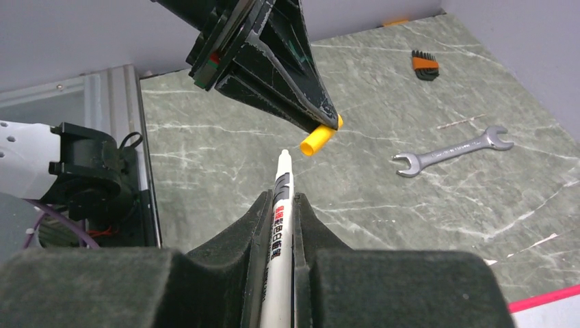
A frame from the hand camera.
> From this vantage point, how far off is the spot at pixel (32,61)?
19.7 inches
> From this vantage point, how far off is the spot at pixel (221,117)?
20.4 inches
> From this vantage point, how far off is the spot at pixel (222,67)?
6.9 inches
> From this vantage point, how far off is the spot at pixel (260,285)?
3.5 inches
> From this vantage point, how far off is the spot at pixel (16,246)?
15.5 inches
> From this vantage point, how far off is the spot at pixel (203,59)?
7.1 inches
